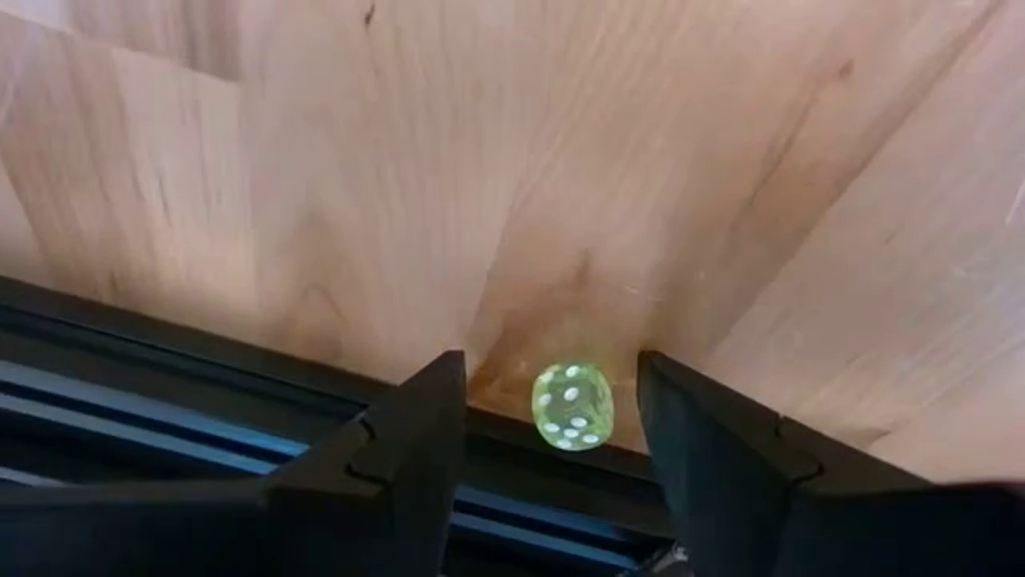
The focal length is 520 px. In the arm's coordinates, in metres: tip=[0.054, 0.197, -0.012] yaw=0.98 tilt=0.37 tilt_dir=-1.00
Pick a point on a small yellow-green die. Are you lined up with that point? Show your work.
Small yellow-green die: pixel (570, 406)
Spot straight below the gripper: (560, 373)
Gap right in the picture ≈ 0.004 m
Gap up in the picture ≈ -0.004 m
Picture right, in the arm's axes = (cos(yaw), sin(yaw)) = (cos(0.98), sin(0.98)) = (0.557, 0.830)
Picture up, in the arm's axes = (-sin(yaw), cos(yaw)) = (-0.830, 0.557)
Move = gap right × picture right + gap up × picture up = 0.004 × (0.557, 0.830) + (-0.004) × (-0.830, 0.557) = (0.006, 0.001) m
Target = tip + move = (0.054, 0.197) + (0.006, 0.001) = (0.060, 0.198) m
Distance to move = √(0.006² + 0.001²) = 0.006 m
Lined up (within 0.02 m)? 0.006 < 0.02, so yes
